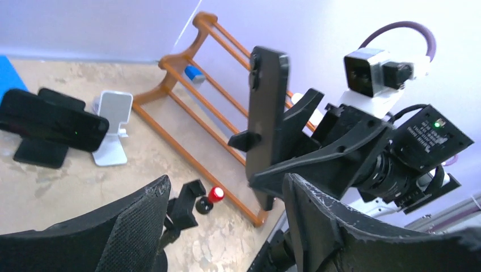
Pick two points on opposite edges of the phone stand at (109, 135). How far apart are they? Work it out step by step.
Actual size ≈ 15.7 cm
Opposite edges: (107, 166), (114, 91)
Size in pixels = √((114 − 107)² + (166 − 91)²) = 75 px
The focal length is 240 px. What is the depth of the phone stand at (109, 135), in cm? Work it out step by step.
Distance = focal length × actual size ÷ size in pixels = 240 × 15.7 ÷ 75 = 50.2 cm
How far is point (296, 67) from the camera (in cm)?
78.7
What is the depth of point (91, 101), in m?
0.60
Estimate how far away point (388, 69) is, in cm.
22.1
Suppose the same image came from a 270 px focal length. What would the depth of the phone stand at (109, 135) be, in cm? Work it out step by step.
Distance = focal length × actual size ÷ size in pixels = 270 × 15.7 ÷ 75 = 56.5 cm
